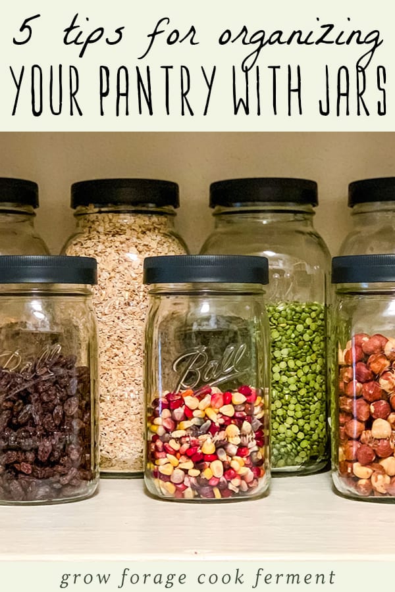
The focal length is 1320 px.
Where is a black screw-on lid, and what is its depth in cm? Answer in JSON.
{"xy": [206, 270], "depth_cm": 94.7}
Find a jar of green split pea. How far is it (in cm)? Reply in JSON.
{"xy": [288, 304], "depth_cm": 105.1}
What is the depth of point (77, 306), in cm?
99.2
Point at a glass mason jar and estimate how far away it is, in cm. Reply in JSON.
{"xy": [124, 300], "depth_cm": 103.6}
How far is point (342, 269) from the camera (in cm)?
96.3
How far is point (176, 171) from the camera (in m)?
1.18
